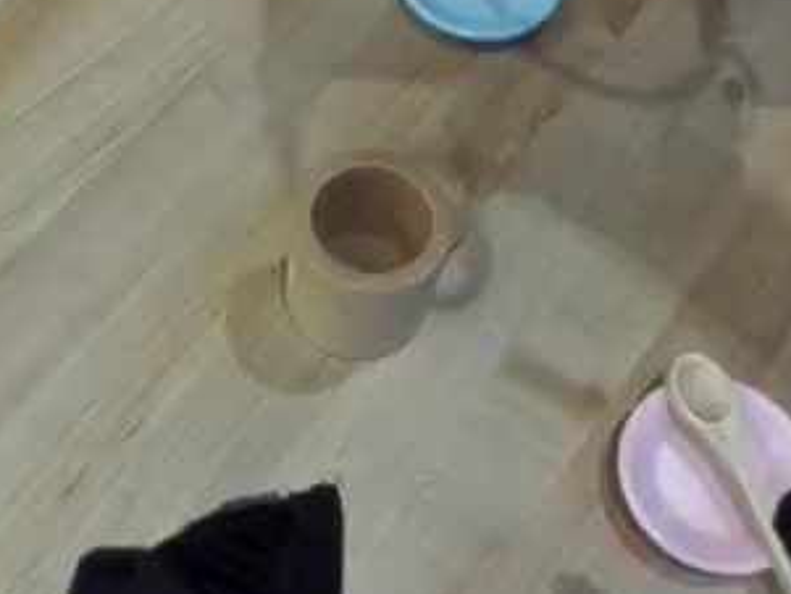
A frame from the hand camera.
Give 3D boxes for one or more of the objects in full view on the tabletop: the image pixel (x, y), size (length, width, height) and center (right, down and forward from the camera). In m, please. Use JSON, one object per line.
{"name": "wooden mug", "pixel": [371, 237], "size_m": [0.060, 0.055, 0.058], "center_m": [-0.012, -0.010, 0.370]}

